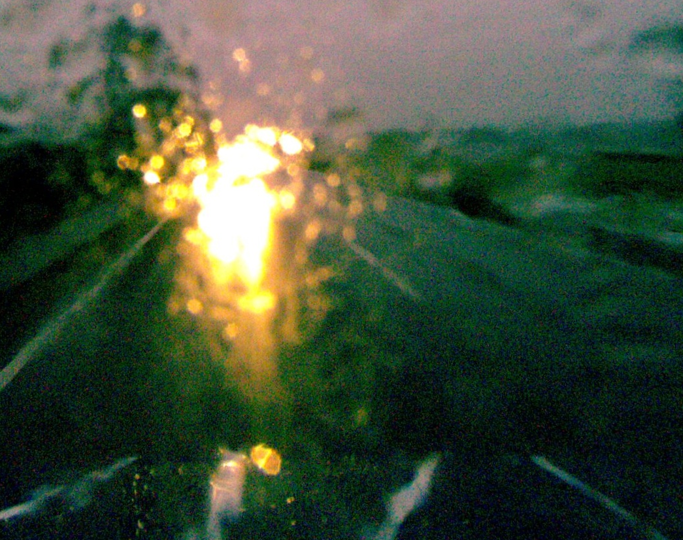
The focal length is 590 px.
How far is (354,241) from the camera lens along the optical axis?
425 inches

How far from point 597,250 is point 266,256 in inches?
236

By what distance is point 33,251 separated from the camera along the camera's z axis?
1082 centimetres

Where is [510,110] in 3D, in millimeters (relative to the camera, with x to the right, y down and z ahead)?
(641, -627, 2416)

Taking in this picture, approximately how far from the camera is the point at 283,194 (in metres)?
21.0

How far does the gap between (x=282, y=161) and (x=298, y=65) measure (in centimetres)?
7099

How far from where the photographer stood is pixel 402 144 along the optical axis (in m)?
2.56

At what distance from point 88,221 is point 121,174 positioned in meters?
18.2

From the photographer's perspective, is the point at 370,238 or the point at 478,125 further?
the point at 370,238

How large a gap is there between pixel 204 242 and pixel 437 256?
13.4ft

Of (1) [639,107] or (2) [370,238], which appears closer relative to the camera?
(1) [639,107]

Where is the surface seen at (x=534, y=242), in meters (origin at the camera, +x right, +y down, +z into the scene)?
(3.42, -0.56, 11.90)

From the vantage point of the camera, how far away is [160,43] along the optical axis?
51.2 meters

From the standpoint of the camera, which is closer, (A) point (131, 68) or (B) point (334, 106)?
(B) point (334, 106)

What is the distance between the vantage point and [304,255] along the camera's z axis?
9.51m

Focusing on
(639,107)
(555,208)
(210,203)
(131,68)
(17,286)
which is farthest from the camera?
(131,68)

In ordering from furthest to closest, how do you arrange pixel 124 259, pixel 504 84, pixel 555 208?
1. pixel 555 208
2. pixel 124 259
3. pixel 504 84

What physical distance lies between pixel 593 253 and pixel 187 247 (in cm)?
705

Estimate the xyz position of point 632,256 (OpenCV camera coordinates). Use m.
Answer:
(4.68, -0.32, 11.08)

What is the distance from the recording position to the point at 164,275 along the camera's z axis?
7.90m

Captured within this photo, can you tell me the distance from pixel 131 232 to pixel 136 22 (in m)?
54.4

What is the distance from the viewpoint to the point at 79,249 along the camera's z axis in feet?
35.2

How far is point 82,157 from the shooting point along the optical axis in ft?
83.0
